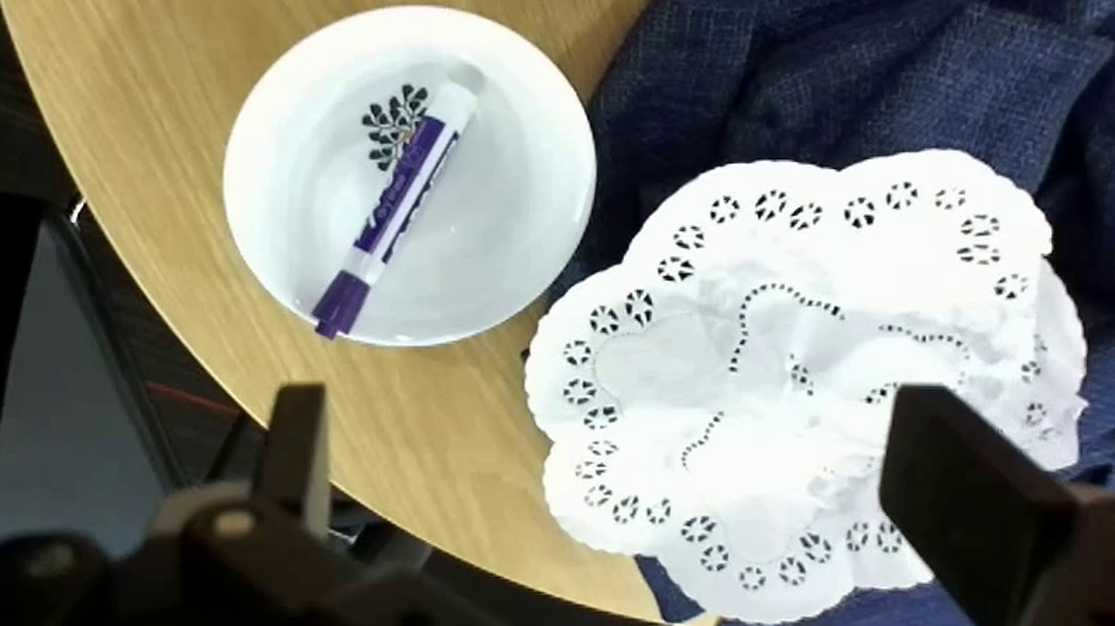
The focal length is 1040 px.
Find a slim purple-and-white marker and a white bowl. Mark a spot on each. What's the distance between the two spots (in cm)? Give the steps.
Slim purple-and-white marker: pixel (453, 99), depth: about 42.9 cm
White bowl: pixel (486, 250), depth: about 45.7 cm
Offset in the image plane: about 6.3 cm
Depth offset = 45.7 - 42.9 = 2.8 cm
Straight-line distance = sqrt(offset in the image plane^2 + depth offset^2) = sqrt(6.3^2 + 2.8^2) = 6.9 cm
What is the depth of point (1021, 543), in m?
0.126
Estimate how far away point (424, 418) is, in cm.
52.9
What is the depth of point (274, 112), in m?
0.395
